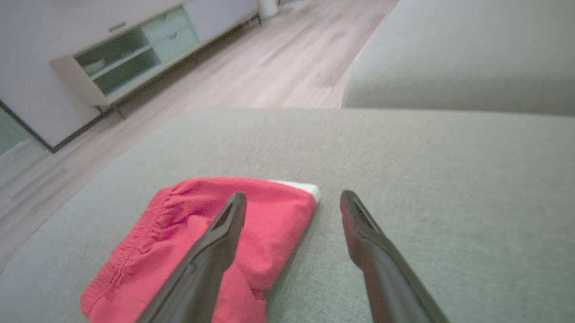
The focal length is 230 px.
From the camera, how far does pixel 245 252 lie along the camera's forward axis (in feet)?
0.54

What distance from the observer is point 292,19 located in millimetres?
2681

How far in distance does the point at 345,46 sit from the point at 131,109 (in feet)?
5.65

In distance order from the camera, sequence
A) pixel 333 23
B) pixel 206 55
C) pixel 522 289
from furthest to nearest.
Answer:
pixel 206 55, pixel 333 23, pixel 522 289

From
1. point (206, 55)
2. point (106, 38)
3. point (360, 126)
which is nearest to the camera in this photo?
point (360, 126)

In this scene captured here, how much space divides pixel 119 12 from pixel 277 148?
241.0 centimetres

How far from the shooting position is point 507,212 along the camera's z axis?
6.58 inches

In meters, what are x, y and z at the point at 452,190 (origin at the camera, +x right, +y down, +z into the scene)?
(0.142, 0.024, 0.195)

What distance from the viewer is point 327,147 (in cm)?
28.9

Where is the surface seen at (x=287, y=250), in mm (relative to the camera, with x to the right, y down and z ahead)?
(0, 68, 174)

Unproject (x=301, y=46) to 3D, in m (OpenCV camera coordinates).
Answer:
(0.111, -0.892, 1.880)

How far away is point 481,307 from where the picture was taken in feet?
0.42

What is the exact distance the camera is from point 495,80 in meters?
0.39

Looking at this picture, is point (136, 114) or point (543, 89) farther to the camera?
point (136, 114)

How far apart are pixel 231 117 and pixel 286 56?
4.965 ft

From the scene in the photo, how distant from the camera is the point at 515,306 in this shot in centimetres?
12.5

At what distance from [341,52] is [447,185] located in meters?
1.56

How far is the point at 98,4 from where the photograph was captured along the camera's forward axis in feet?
5.90

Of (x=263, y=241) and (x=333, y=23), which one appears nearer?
(x=263, y=241)

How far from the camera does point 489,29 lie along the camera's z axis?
450 millimetres

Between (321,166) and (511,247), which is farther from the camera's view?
(321,166)

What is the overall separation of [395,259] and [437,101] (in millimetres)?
468

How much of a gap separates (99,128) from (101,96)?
284mm
